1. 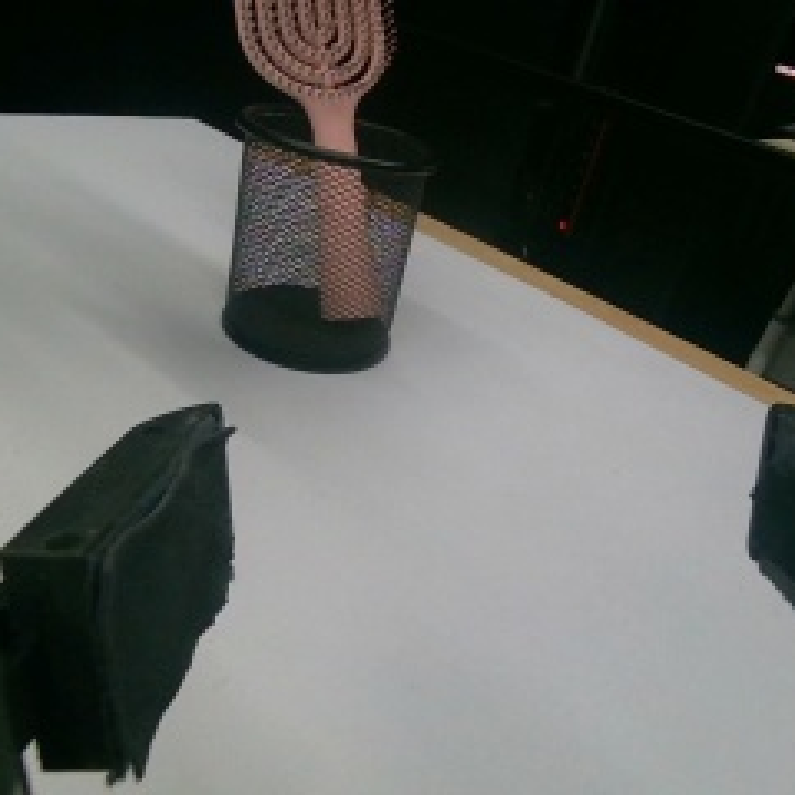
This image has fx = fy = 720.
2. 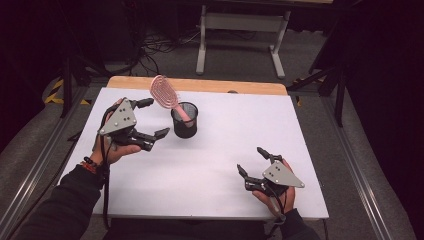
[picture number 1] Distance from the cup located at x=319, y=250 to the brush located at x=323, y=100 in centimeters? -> around 8.3 cm
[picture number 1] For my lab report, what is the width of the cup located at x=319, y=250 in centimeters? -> around 7.5 cm
